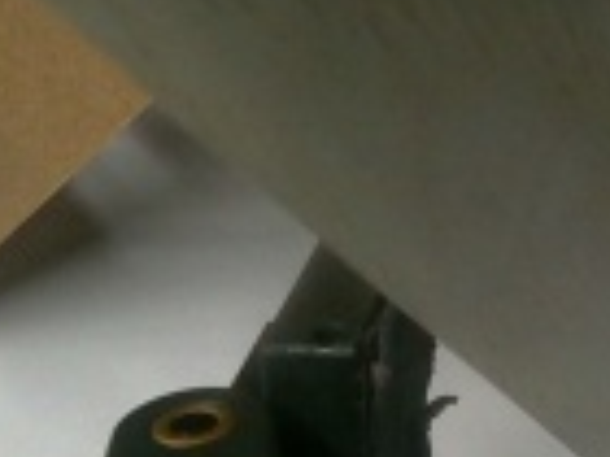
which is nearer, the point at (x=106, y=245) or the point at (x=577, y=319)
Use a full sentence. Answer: Weighing the point at (x=106, y=245) against the point at (x=577, y=319) for camera distance, the nearer is the point at (x=577, y=319).
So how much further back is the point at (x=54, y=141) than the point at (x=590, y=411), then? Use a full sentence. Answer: Compared with the point at (x=590, y=411), the point at (x=54, y=141) is farther from the lens by 10.4 cm.
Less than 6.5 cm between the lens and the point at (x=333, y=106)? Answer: yes
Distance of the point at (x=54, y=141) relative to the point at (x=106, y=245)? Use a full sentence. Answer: The segment joining the point at (x=106, y=245) and the point at (x=54, y=141) has a length of 7.6 cm.
